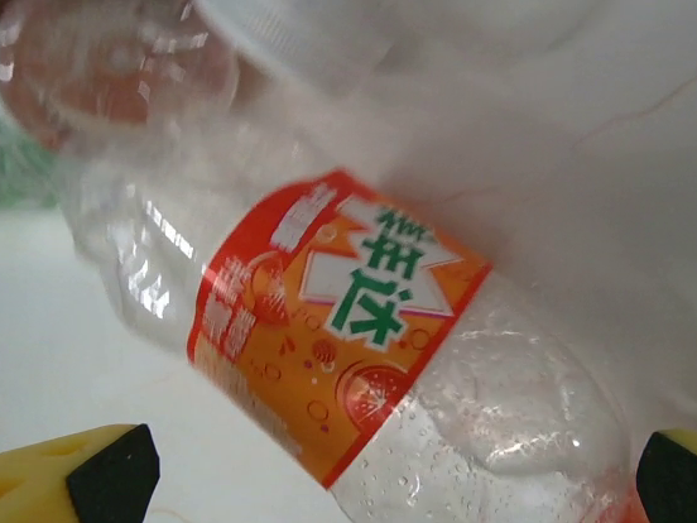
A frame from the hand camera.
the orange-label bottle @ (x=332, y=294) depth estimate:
10 cm.
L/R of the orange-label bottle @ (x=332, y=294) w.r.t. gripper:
Left.
